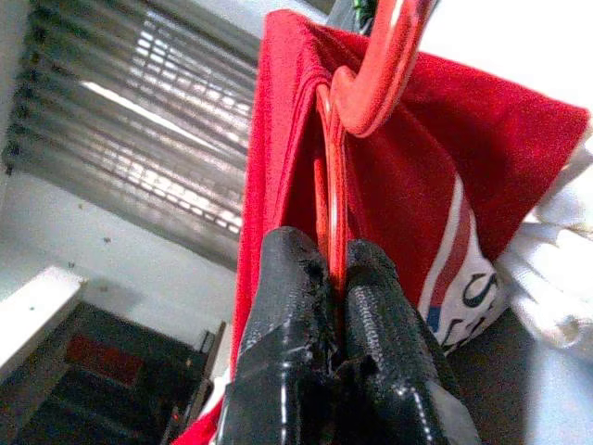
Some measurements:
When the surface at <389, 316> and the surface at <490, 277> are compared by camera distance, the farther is the surface at <490, 277>.
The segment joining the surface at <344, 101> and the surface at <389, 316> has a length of 4.1 centimeters.
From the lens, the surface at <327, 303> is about 6.5 centimeters away.
